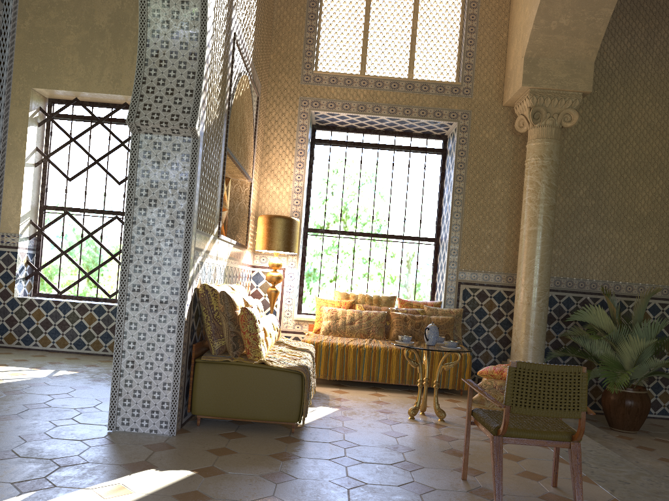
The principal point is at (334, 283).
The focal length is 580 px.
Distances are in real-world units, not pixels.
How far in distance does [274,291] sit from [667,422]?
25.2ft

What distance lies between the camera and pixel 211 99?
21.4 feet

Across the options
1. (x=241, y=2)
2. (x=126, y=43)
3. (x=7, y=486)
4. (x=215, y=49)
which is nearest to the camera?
(x=7, y=486)

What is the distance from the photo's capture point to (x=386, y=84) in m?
11.0

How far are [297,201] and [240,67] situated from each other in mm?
3304

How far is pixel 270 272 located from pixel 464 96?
5.00 meters

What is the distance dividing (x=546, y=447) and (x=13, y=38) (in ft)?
21.1

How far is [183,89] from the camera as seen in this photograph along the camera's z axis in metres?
5.94

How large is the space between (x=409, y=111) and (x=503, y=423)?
7.77m

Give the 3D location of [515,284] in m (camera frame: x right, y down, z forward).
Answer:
(3.44, 0.03, 11.01)

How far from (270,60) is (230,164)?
3.63 meters

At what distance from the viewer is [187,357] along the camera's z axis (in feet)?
20.8

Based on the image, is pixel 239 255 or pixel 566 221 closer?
pixel 239 255

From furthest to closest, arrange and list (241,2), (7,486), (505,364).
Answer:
(505,364), (241,2), (7,486)

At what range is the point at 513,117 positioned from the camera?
434 inches

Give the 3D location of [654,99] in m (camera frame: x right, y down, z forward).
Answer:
(6.10, -3.50, 11.03)

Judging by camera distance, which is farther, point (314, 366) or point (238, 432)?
point (314, 366)

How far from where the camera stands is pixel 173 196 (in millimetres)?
5982

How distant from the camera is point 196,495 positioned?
14.5 feet

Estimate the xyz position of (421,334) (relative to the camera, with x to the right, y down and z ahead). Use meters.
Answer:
(1.54, 0.92, 10.19)

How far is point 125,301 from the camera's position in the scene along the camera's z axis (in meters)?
5.96

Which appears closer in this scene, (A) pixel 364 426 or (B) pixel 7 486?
(B) pixel 7 486

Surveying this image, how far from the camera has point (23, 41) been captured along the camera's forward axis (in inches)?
432
